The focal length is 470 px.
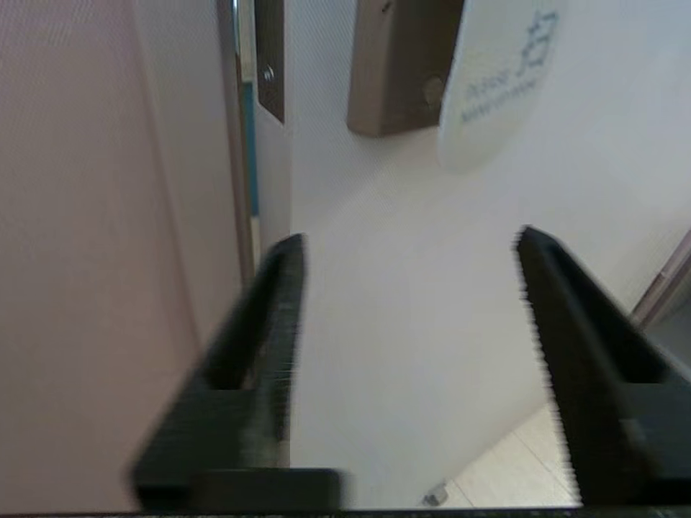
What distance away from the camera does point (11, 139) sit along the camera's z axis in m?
0.223

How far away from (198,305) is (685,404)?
296 millimetres

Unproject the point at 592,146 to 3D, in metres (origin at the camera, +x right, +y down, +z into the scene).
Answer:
(0.230, -0.105, 0.428)

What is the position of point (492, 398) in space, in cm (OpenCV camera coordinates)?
(23.7, 22.7, 74.9)

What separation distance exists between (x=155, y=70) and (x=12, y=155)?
7.8cm

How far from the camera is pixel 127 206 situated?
270mm

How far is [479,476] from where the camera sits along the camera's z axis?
3.104 ft

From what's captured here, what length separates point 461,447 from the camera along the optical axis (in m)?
0.826

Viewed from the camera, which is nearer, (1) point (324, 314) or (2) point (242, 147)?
(2) point (242, 147)

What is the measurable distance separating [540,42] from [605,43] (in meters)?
0.180

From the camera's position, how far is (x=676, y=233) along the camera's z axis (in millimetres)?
859

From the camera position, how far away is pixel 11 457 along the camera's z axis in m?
0.331

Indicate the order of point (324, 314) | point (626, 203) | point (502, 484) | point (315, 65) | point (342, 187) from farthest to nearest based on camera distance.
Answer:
point (502, 484)
point (626, 203)
point (324, 314)
point (342, 187)
point (315, 65)

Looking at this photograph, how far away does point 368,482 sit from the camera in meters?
0.610

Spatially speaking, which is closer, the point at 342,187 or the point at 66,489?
the point at 342,187

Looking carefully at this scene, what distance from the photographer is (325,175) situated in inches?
10.29

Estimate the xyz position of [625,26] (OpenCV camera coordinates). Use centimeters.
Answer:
(21.2, -17.6, 34.5)

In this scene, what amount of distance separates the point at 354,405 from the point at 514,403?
21.15 inches

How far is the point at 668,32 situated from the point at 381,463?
1.821 feet

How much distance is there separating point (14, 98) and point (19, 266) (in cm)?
9.2

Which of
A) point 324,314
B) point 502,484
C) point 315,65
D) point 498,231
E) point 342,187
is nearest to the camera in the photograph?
point 315,65

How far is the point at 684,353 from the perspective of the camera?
3.709 ft
